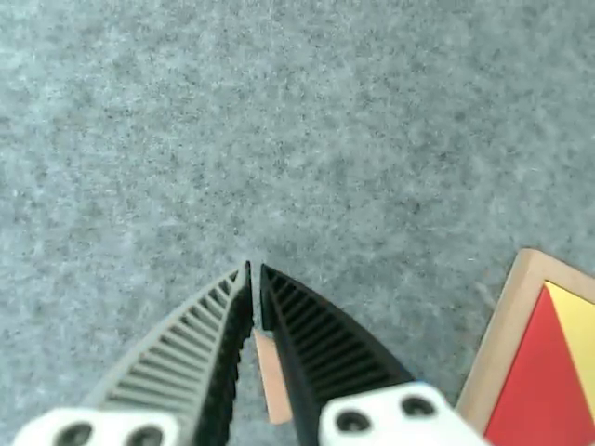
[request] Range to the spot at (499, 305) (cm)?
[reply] About 18.0 cm.
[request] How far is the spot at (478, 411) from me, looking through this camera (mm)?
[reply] Approximately 168 mm.
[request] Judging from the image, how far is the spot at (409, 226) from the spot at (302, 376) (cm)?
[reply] About 10.6 cm, straight-line.
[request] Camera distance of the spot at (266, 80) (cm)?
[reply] The camera is 17.2 cm from the spot at (266, 80).
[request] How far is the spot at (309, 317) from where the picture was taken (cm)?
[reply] Estimated at 10.6 cm.
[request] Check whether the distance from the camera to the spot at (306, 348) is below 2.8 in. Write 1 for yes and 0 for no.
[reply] 0
